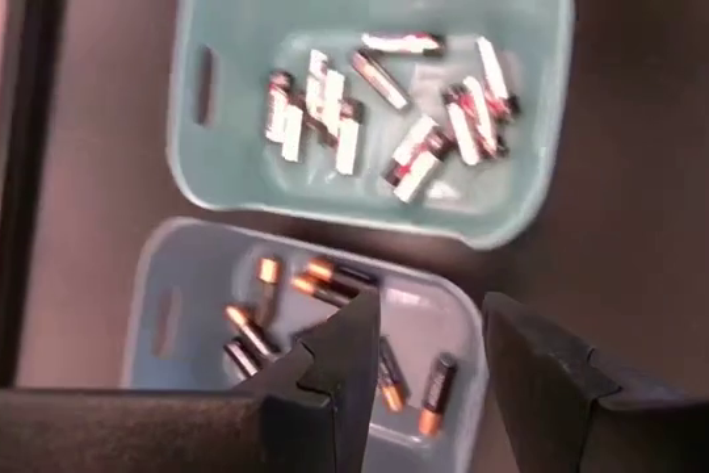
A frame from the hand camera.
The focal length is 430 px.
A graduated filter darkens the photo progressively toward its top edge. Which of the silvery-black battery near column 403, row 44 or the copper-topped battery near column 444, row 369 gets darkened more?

The silvery-black battery

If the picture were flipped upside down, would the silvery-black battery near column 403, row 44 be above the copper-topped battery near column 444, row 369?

No

